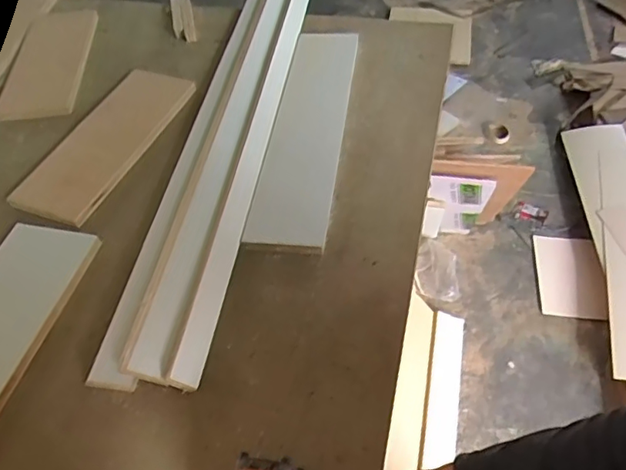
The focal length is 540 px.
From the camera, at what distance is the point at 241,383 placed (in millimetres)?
599

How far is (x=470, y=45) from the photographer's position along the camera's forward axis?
2342 mm

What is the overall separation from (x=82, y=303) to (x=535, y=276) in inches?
51.50

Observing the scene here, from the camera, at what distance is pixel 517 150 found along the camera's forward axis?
6.184 ft

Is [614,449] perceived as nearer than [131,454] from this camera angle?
Yes

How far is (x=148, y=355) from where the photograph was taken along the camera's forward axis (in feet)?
1.94

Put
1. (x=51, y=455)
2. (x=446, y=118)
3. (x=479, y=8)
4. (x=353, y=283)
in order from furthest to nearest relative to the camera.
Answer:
(x=479, y=8) → (x=446, y=118) → (x=353, y=283) → (x=51, y=455)

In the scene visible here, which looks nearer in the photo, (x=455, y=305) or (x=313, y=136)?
(x=313, y=136)

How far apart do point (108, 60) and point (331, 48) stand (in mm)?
408

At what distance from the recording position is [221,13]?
43.60 inches

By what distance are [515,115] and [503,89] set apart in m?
0.17

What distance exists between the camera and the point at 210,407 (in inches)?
23.02

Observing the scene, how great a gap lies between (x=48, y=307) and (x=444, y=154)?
3.730 ft

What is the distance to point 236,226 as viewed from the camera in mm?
708

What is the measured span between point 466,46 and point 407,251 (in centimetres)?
197.5

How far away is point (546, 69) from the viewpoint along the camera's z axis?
2.16 meters

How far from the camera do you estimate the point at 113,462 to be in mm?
547

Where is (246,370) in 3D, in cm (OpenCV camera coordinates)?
(-7.6, 15.4, 60.7)

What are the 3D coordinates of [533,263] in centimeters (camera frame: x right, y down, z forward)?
(66.0, 8.6, 159.8)

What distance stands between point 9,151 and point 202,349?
0.53 metres

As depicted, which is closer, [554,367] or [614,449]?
[614,449]

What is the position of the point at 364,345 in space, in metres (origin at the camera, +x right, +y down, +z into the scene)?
(0.058, 0.124, 0.604)

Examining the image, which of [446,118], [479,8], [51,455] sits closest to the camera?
[51,455]
